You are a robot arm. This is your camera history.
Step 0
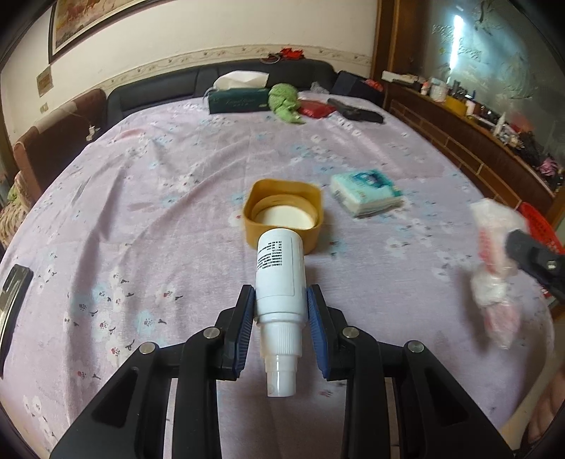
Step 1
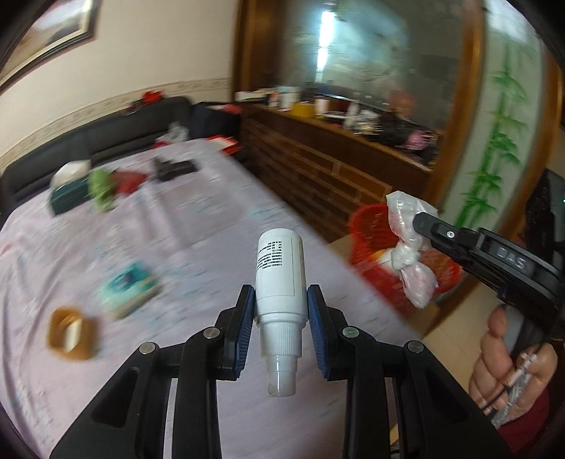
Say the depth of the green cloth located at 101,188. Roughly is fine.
364 mm
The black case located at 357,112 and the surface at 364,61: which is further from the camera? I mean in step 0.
the surface at 364,61
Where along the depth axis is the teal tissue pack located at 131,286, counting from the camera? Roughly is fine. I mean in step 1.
219 mm
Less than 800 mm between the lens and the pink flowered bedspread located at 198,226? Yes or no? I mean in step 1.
yes
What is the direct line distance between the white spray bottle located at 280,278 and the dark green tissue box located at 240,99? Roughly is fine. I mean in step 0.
462 mm
